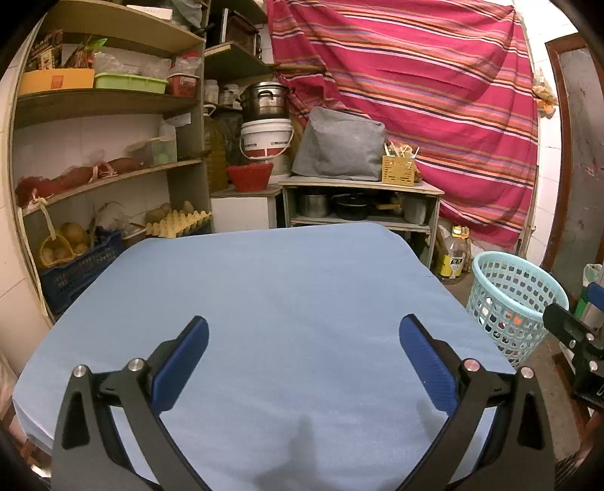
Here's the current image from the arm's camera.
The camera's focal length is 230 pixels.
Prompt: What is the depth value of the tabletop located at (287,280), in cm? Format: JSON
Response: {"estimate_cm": 38}

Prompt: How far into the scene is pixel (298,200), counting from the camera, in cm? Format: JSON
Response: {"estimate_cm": 118}

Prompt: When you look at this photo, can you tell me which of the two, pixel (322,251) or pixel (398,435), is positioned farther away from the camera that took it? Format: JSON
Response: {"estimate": "pixel (322,251)"}

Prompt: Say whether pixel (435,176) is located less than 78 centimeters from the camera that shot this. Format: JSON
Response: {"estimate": false}

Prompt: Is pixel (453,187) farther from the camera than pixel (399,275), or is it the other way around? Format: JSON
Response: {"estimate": "pixel (453,187)"}

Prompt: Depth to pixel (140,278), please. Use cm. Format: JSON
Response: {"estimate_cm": 39}

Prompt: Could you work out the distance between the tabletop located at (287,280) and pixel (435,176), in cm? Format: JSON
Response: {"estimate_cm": 125}

